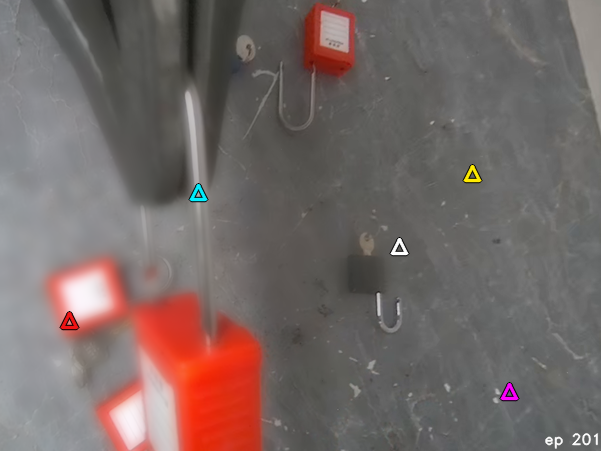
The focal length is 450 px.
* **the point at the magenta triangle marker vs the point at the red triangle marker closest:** The point at the red triangle marker.
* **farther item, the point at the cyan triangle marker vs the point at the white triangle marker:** The point at the white triangle marker.
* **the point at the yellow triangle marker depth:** 49 centimeters.
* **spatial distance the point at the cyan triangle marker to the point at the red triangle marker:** 22 centimeters.
